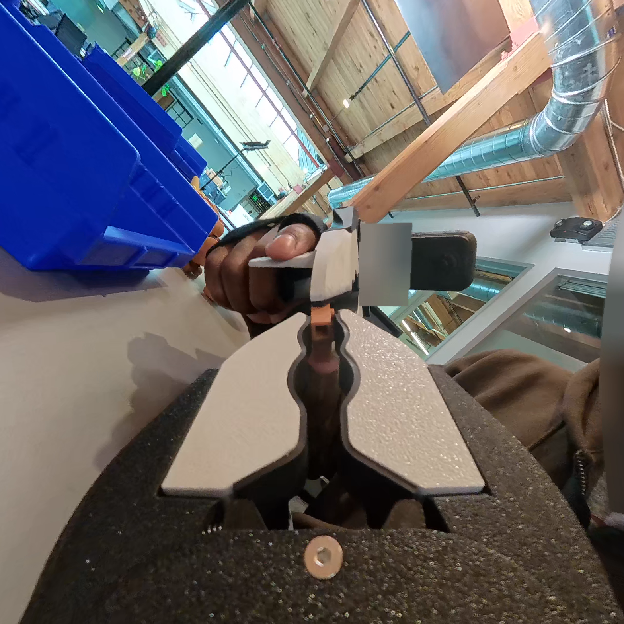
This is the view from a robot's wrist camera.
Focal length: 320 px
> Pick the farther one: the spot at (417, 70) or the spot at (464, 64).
the spot at (417, 70)
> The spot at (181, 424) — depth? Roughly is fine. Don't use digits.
eight centimetres
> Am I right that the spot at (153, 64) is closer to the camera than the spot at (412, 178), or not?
no
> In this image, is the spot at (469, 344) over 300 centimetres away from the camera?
no
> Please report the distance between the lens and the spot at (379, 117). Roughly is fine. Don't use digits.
four hundred eighty-seven centimetres
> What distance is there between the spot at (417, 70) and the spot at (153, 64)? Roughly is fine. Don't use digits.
four hundred twenty centimetres
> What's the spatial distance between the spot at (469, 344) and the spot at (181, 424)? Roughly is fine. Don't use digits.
two hundred fifty-six centimetres
